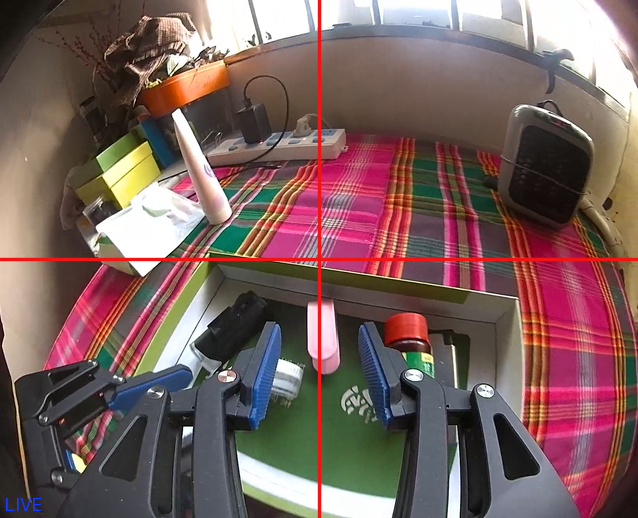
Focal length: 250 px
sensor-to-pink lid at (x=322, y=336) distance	0.143 m.
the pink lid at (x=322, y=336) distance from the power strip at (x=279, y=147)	0.321 m.
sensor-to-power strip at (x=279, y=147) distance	0.362 m.
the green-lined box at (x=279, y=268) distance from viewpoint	0.179 m.
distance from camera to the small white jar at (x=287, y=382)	0.127 m.
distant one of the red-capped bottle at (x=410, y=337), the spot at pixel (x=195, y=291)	The spot at pixel (x=195, y=291).
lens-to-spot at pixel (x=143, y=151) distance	0.427 m.
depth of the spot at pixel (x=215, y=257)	0.199 m.
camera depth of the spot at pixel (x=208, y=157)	0.416 m.
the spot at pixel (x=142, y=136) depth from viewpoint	0.430 m.
